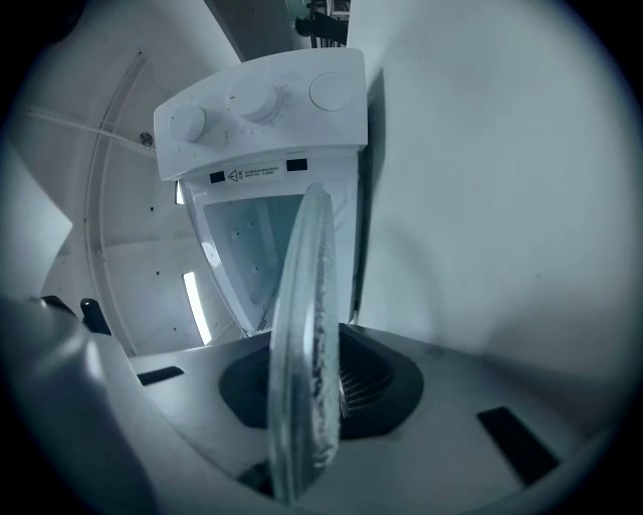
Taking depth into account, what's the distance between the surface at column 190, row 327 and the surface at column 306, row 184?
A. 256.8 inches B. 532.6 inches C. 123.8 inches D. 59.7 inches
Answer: C. 123.8 inches
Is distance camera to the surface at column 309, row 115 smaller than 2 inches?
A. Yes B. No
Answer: B. No
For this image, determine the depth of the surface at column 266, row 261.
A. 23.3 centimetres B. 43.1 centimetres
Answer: B. 43.1 centimetres
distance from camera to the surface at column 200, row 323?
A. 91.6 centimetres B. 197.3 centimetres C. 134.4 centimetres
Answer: B. 197.3 centimetres
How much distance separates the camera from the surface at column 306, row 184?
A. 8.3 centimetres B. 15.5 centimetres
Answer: B. 15.5 centimetres
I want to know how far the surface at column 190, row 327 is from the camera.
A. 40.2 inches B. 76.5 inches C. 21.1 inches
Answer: B. 76.5 inches
